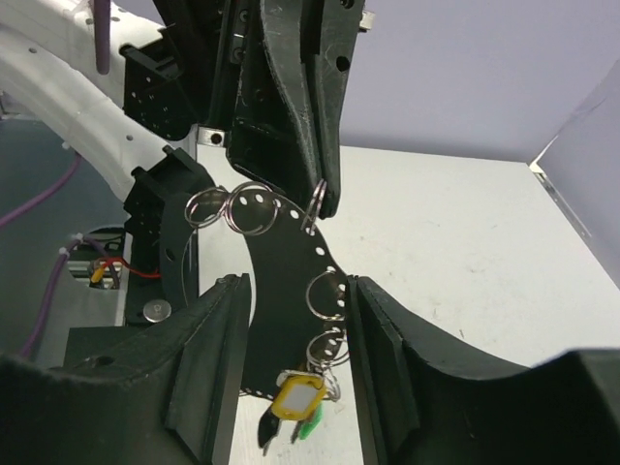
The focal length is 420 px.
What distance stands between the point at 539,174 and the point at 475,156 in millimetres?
153

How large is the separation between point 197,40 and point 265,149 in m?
0.13

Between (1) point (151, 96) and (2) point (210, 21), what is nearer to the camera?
(2) point (210, 21)

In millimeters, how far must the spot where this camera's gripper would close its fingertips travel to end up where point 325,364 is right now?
37

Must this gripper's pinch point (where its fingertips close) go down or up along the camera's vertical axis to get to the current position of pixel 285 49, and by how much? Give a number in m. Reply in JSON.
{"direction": "up", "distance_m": 0.101}

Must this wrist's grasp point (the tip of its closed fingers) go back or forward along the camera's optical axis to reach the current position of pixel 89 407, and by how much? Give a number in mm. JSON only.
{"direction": "back", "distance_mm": 105}

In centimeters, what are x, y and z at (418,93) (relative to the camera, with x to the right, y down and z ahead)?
(19.6, -25.0, 75.5)

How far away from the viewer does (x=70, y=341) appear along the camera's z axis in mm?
428

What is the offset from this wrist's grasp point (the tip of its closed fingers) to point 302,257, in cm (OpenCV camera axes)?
(0.2, -0.9, 0.8)

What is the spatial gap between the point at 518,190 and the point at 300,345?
0.82 meters

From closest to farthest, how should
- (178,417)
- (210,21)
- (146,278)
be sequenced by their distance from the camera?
(178,417)
(210,21)
(146,278)

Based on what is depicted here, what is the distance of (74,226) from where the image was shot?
0.52 metres

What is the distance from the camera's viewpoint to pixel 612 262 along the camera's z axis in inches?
30.66

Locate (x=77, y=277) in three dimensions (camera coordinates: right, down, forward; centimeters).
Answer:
(-26.6, 5.2, 47.7)

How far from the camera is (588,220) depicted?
0.83 metres

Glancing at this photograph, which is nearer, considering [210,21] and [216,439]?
[216,439]

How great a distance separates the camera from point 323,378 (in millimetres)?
164

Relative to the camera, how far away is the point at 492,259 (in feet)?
2.27

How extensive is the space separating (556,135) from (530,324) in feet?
1.59

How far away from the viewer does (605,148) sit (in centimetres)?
79.7

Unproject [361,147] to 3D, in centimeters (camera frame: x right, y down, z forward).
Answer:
(10.2, -16.7, 83.2)

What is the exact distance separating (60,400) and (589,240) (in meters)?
0.96

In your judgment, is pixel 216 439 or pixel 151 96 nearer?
pixel 216 439

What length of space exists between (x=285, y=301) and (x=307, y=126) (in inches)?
2.95

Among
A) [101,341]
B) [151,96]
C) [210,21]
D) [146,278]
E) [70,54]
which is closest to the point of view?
[210,21]

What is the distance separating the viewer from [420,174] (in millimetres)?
798

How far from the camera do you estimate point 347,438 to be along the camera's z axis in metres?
0.44
